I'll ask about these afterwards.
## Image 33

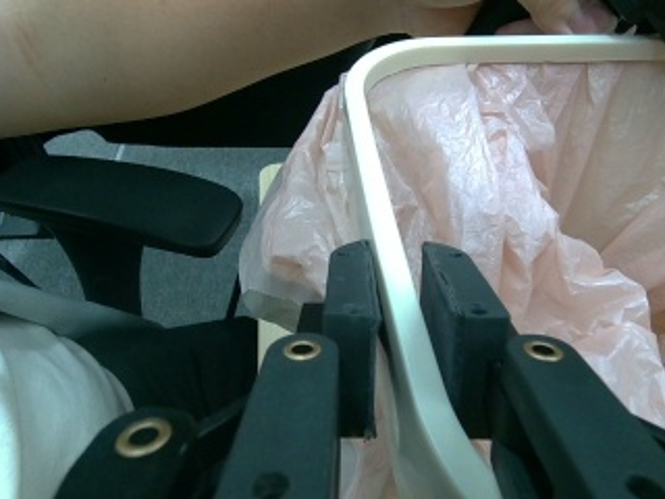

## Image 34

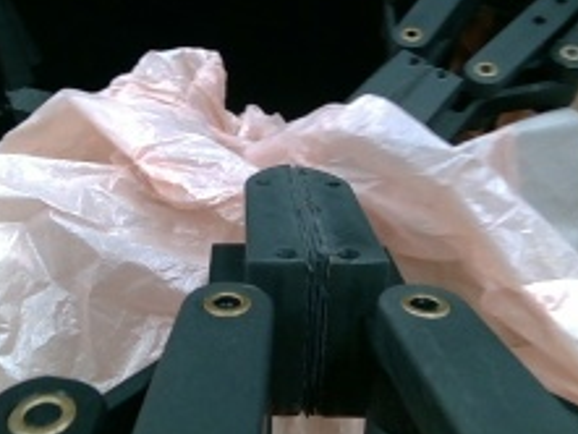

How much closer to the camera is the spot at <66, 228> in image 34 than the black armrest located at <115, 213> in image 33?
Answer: 30.6 centimeters
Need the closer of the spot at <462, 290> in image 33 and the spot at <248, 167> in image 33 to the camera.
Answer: the spot at <462, 290> in image 33
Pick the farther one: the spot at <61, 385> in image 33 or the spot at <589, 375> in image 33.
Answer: the spot at <61, 385> in image 33
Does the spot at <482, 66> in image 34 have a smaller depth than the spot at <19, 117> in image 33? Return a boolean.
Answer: true
